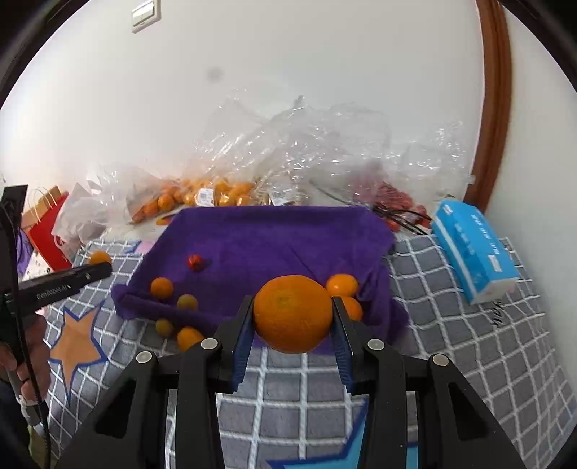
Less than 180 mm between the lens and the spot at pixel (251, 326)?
Yes.
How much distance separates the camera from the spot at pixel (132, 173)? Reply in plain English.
Looking through the camera, the spot at pixel (132, 173) is about 352 mm away.
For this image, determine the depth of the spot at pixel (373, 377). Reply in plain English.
The distance from the camera to the spot at pixel (373, 377) is 64 mm.
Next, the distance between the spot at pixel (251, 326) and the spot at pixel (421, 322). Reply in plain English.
The straight-line distance between the spot at pixel (251, 326) and the spot at pixel (421, 322) is 213 mm.
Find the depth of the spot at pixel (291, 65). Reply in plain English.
The camera sees the spot at pixel (291, 65) at a depth of 327 mm.
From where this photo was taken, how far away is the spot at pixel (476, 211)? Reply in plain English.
The spot at pixel (476, 211) has a depth from the camera of 261 mm.
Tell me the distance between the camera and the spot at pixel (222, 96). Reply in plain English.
The distance between the lens and the spot at pixel (222, 96) is 373 mm.
